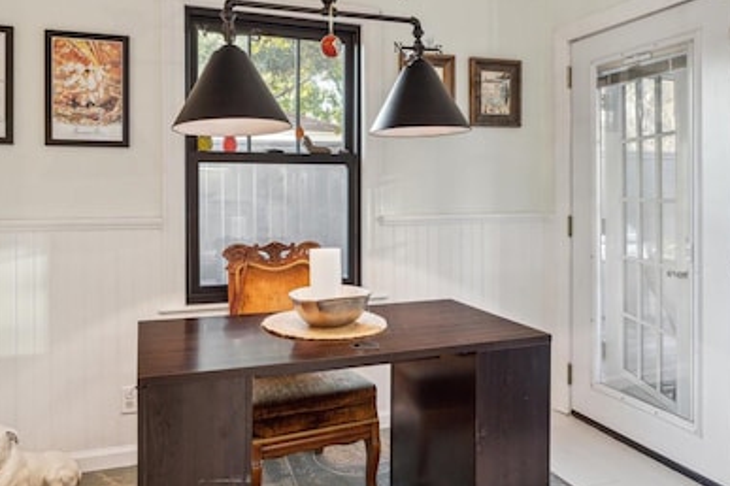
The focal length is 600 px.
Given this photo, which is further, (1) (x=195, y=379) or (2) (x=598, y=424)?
(2) (x=598, y=424)

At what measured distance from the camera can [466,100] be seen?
10.4ft

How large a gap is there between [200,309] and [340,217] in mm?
817

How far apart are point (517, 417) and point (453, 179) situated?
5.09 feet

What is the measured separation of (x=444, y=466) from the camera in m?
2.10

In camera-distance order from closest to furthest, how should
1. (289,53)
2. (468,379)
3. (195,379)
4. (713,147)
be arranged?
(195,379)
(468,379)
(713,147)
(289,53)

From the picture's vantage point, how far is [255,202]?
2.89 metres

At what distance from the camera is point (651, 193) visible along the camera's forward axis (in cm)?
279

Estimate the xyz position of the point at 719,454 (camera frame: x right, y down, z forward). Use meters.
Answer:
(1.42, 0.84, 2.54)

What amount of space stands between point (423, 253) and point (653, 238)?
109 centimetres

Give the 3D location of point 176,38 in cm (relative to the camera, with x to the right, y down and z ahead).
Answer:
(-85, -93, 260)

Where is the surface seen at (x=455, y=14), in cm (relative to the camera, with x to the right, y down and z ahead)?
(48, -123, 312)

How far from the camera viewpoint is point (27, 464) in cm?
230

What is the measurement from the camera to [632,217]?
9.55 ft

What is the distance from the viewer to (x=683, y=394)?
2712 millimetres

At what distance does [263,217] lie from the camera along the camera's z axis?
291cm

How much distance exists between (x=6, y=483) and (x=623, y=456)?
8.40ft

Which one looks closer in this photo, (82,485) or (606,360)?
(82,485)

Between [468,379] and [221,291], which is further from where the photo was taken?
[221,291]

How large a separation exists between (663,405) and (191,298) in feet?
7.17

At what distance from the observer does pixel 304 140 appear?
2.82m

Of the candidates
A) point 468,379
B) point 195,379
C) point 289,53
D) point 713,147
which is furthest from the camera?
point 289,53

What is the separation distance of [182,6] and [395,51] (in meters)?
1.06
